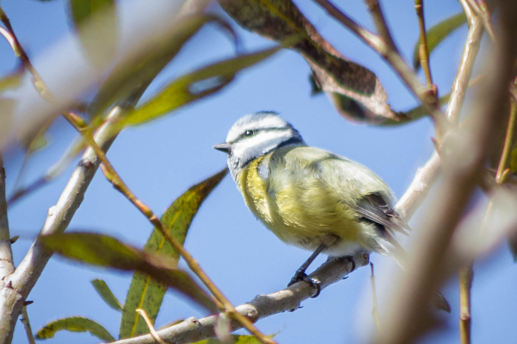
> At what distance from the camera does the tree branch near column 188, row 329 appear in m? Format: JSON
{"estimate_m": 0.326}
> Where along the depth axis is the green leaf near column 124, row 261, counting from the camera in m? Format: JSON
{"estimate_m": 0.264}
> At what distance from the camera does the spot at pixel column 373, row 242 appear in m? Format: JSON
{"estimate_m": 0.481}
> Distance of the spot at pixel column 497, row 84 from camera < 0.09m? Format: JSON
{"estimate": false}
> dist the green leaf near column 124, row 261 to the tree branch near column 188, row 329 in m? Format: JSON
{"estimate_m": 0.072}
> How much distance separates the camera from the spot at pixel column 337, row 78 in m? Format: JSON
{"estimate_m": 0.309}
